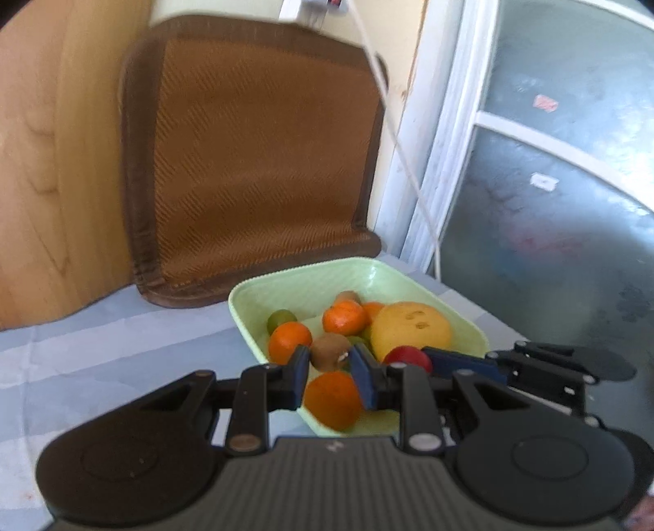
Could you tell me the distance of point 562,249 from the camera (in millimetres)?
352

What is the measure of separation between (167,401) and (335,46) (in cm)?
40.8

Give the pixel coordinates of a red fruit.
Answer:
(408, 358)

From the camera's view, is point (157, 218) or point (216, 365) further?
point (157, 218)

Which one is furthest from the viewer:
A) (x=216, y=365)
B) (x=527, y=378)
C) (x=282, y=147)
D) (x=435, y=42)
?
(x=435, y=42)

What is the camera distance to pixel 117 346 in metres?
0.227

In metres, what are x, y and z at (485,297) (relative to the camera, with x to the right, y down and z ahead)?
(0.256, 0.028, 0.473)

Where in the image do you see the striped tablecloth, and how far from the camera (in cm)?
[102,347], 22.0 cm

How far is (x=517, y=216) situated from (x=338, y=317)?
33.0cm

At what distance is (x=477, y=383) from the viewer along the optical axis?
91 mm

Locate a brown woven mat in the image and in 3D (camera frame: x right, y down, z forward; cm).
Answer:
[254, 163], at (-9.8, -14.2, 34.1)

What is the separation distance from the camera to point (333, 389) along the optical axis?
7.58 inches

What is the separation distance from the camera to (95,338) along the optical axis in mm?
227

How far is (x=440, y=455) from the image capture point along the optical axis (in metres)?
0.054

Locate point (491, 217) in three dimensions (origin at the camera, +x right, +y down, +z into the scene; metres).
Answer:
(0.248, -0.102, 0.432)

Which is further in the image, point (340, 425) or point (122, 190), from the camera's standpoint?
point (122, 190)

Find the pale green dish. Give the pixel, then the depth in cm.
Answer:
(286,282), 27.9 cm

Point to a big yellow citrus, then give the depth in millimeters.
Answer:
(411, 329), 208 millimeters

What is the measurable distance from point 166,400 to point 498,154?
49.2 centimetres

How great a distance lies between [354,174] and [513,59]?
333mm

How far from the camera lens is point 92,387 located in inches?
7.11

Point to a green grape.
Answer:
(281, 320)

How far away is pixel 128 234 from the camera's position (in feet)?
0.932
